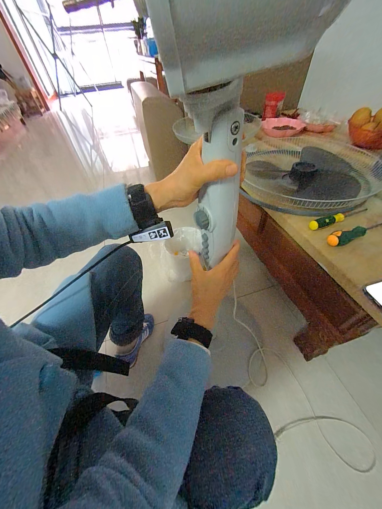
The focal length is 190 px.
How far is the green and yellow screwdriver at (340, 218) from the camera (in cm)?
52.0
